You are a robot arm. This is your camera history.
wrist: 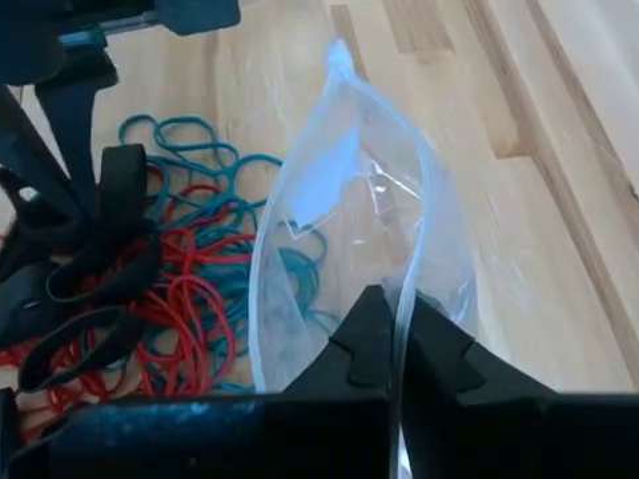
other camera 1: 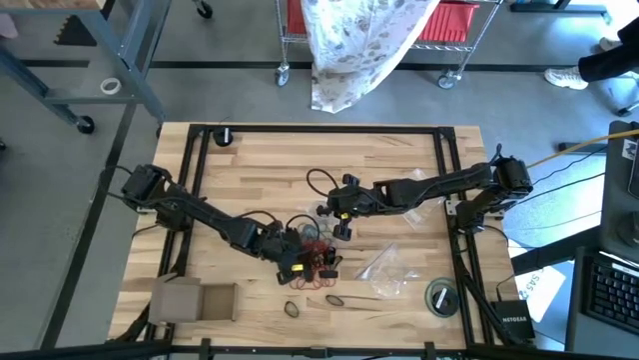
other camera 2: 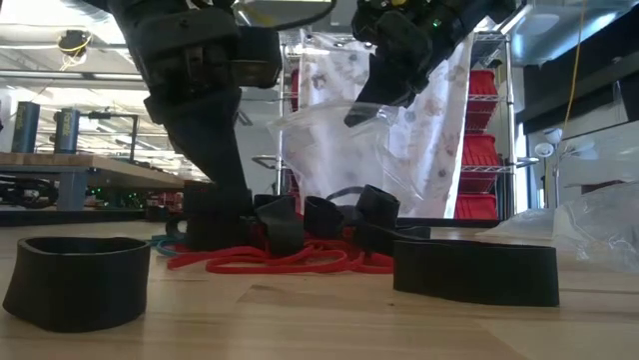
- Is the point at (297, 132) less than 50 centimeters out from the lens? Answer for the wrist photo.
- yes
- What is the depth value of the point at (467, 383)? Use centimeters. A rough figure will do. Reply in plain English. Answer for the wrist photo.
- It's about 6 centimeters away.
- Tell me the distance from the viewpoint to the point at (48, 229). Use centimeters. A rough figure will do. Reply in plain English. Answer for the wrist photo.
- The depth is 22 centimeters.
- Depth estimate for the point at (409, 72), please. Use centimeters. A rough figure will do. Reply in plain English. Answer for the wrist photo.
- About 31 centimeters.
